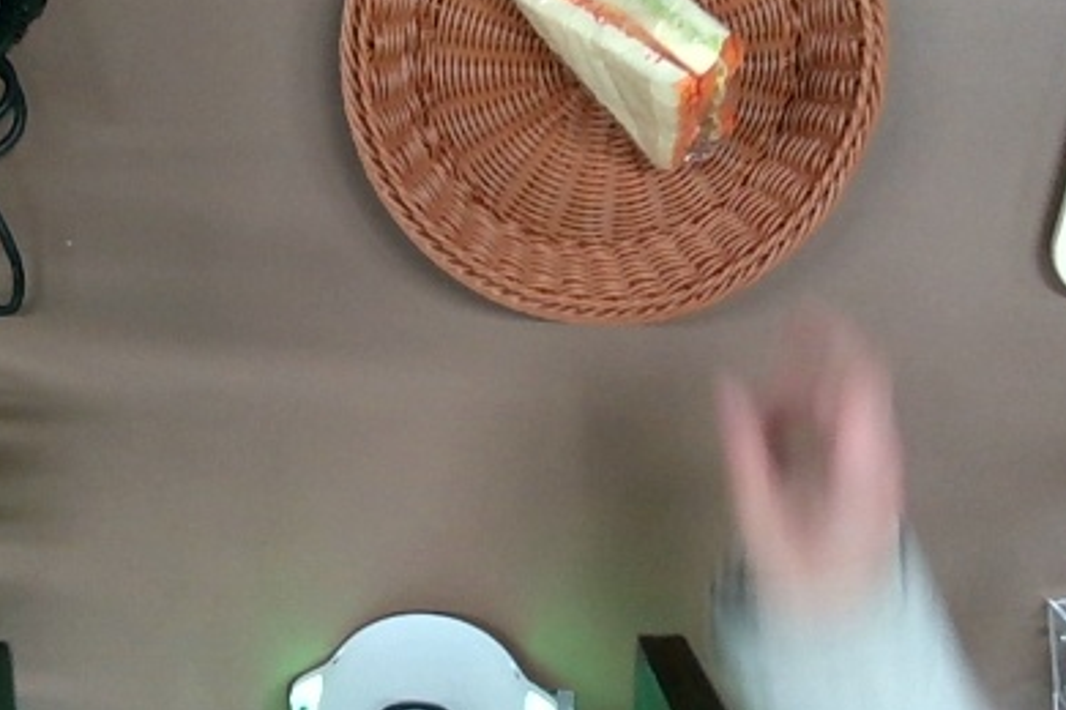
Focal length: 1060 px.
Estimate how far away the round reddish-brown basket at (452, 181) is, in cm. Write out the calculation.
Actual size ≈ 29.2 cm
Opposite edges: (340, 46), (884, 46)
Size in pixels = 884 − 340 = 544 px
Depth = focal length × actual size ÷ size in pixels = 1060 × 29.2 ÷ 544 = 56.9 cm
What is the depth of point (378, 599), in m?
0.733
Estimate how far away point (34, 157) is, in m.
0.660
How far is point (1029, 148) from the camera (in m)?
0.628
